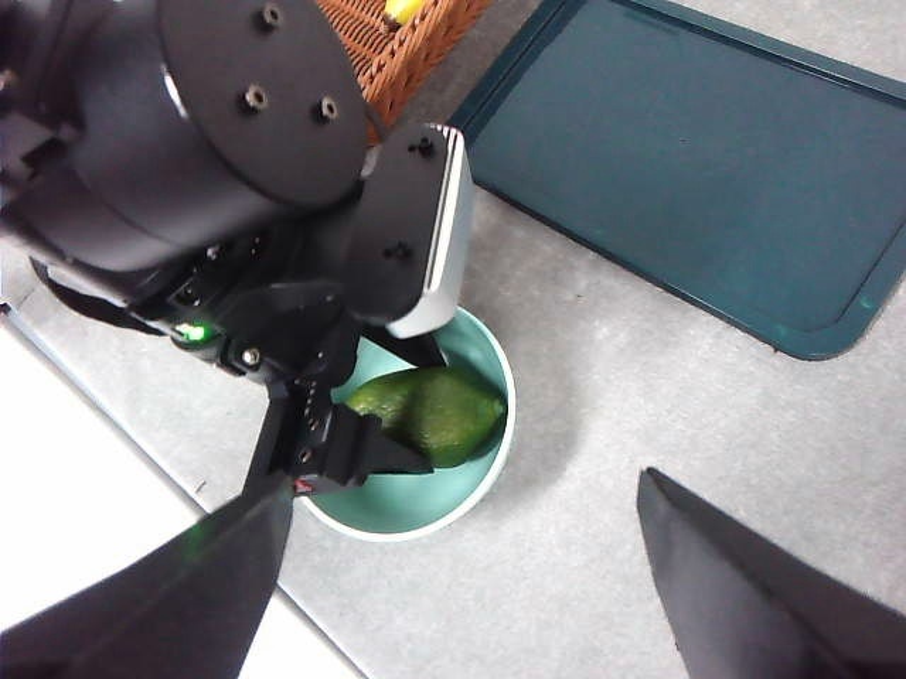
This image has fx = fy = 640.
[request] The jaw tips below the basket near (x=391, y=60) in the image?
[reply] yes
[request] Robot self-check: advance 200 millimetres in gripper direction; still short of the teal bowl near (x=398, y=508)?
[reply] no
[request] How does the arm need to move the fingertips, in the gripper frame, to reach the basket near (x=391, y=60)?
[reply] 43 millimetres left; 88 millimetres up; 305 millimetres forward
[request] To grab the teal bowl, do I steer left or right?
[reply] left
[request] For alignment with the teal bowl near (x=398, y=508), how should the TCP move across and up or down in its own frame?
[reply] 33 millimetres left; 123 millimetres down
